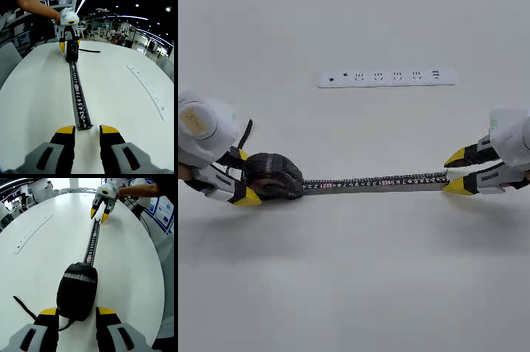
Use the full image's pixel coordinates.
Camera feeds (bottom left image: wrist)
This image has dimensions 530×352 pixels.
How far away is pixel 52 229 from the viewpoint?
0.266 meters

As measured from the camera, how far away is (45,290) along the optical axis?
0.151 meters

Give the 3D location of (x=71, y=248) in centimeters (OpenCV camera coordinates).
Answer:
(-4.4, -4.7, 21.6)

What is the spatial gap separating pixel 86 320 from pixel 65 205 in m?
0.668

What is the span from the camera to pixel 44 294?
0.145m

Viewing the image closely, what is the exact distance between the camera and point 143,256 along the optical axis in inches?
9.03

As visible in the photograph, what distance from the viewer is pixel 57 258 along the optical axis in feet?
0.643

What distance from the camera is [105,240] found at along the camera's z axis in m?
0.245

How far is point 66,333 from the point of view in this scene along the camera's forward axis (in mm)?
108

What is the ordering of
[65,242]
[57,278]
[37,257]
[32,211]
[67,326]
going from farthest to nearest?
[32,211], [65,242], [37,257], [57,278], [67,326]

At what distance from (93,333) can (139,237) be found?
1.343ft

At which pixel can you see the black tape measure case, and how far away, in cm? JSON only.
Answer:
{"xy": [78, 288], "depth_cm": 7.5}

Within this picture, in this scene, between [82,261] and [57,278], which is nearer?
[57,278]

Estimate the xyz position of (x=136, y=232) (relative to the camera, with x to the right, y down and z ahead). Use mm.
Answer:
(253, -168, 310)

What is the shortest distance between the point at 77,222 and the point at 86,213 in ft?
0.377

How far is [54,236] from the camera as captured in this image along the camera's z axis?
0.795 ft

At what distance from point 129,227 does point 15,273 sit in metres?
0.525

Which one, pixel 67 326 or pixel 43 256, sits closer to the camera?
pixel 67 326

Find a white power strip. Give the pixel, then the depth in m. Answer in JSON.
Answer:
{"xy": [31, 234], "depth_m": 0.257}
